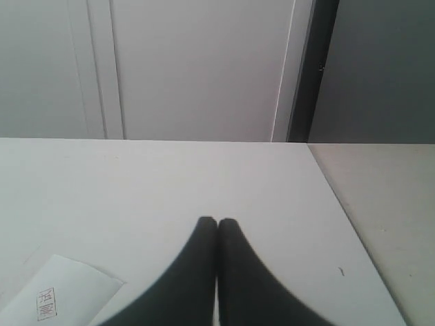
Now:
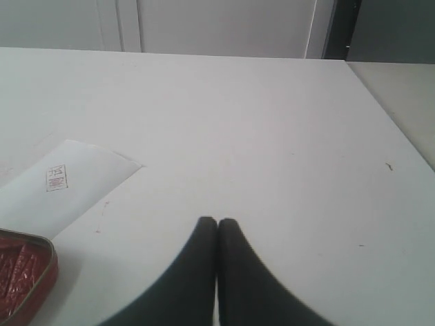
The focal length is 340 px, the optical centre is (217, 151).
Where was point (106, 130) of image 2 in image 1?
[90, 242]
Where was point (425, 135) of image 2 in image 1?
[374, 230]
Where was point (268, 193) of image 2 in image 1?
hidden
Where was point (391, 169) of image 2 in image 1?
[343, 274]
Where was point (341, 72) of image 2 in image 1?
[302, 158]
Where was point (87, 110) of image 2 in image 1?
[71, 218]
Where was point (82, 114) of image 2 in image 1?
[67, 223]
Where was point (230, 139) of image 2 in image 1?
hidden
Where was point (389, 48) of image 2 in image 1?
[347, 120]
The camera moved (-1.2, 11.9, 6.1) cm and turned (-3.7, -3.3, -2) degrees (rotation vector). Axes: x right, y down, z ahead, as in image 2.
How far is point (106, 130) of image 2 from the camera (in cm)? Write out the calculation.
In image 1: (90, 242)
Lens distortion: small
Corrected for the turn = (90, 242) rotated by (3.7, 3.3, 2) degrees = (111, 213)
Parallax in y = 213 - 130 = 83 px
Pixels from centre = 213 - 151 = 62 px
Depth = (focal length × move down - pixels from centre × move ahead) / parallax = (340 × 11.9 - 62 × 6.1) / 83 = (4046 - 378.2) / 83 = 3667.8 / 83 = 44.2 cm
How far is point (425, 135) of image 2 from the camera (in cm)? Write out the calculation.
In image 1: (374, 230)
Lens distortion: small
Corrected for the turn = (374, 230) rotated by (3.7, 3.3, 2) degrees = (394, 215)
Parallax in y = 215 - 135 = 80 px
Pixels from centre = 215 - 151 = 64 px
Depth = (focal length × move down - pixels from centre × move ahead) / parallax = (340 × 11.9 - 64 × 6.1) / 80 = (4046 - 390.4) / 80 = 3655.6 / 80 = 45.7 cm
